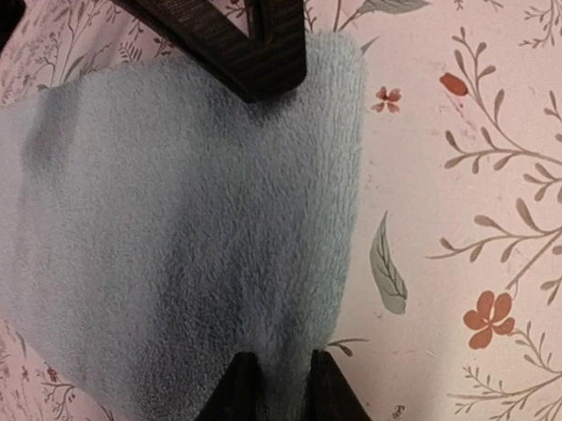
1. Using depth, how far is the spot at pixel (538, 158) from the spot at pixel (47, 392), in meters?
0.288
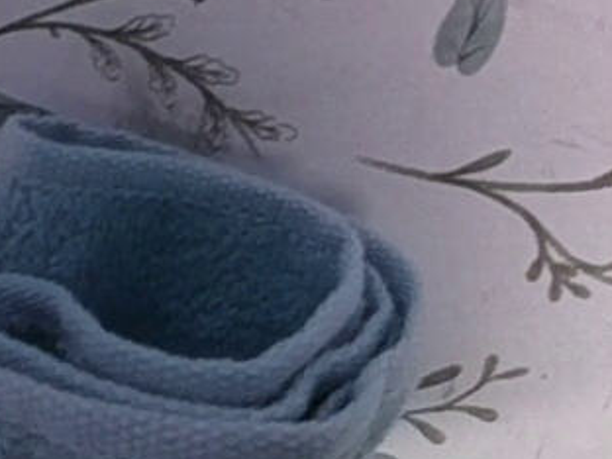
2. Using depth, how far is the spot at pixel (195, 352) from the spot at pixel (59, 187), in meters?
0.037
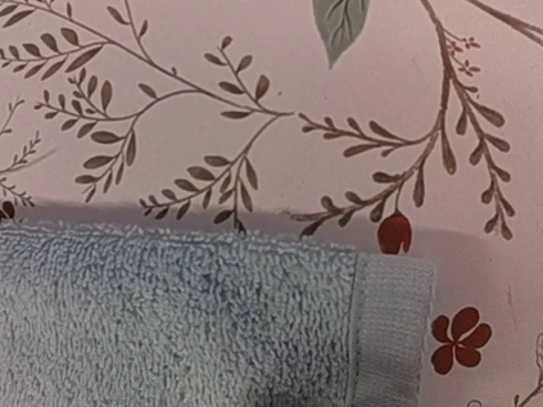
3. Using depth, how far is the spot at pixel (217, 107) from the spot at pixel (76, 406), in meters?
0.089
